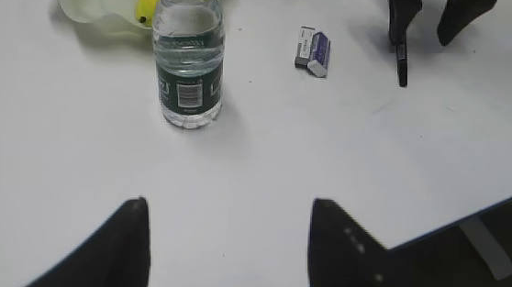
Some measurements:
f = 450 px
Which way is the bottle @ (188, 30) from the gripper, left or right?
left
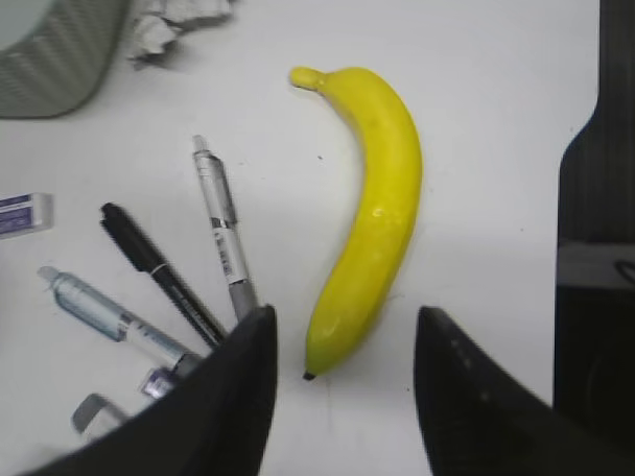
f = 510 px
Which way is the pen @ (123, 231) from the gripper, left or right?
left
